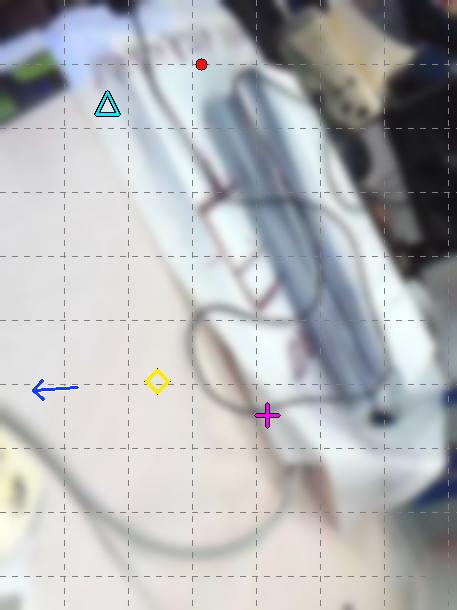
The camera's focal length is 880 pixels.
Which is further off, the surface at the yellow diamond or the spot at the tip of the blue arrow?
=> the surface at the yellow diamond
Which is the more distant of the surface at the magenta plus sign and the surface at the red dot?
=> the surface at the red dot
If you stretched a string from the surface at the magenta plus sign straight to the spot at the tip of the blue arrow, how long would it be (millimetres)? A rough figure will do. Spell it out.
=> two hundred sixty-three millimetres
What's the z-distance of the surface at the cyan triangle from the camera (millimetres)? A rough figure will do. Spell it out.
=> six hundred seventy-seven millimetres
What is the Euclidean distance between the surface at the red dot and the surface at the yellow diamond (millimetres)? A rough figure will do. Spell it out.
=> three hundred sixty-three millimetres
